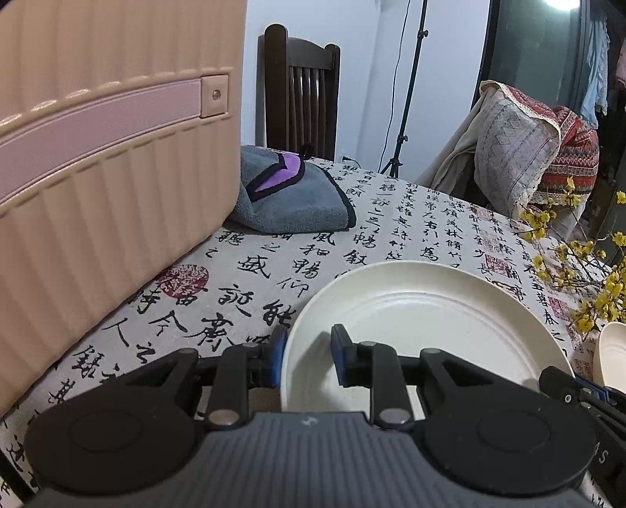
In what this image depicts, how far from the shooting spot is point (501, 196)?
2.206 ft

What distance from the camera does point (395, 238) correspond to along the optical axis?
0.960 feet

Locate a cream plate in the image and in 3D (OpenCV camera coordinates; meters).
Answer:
(423, 312), at (0.081, 0.038, 0.198)

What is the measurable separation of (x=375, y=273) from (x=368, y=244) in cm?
8.7

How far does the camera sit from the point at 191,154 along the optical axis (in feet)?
0.579

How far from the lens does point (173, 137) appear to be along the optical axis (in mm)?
155

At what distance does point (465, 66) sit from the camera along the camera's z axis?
117.7 centimetres

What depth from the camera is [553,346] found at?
152 mm

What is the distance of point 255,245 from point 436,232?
0.674ft

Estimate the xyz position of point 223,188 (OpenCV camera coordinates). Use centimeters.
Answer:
(-7.0, -5.8, 22.2)

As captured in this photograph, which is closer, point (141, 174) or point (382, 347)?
point (382, 347)

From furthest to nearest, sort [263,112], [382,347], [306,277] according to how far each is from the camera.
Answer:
[263,112] → [306,277] → [382,347]

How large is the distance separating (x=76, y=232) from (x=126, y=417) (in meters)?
0.114

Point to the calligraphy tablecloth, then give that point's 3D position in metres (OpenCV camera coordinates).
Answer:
(391, 218), at (0.092, -0.048, 0.323)

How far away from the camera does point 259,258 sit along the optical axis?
24.3 cm

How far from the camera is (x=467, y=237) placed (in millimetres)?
318

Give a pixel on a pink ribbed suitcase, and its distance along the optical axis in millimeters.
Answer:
[98, 176], 117 millimeters

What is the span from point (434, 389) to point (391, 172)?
1570 millimetres

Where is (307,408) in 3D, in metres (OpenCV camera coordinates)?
(-0.001, 0.071, 0.129)

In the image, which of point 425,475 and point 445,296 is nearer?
point 425,475
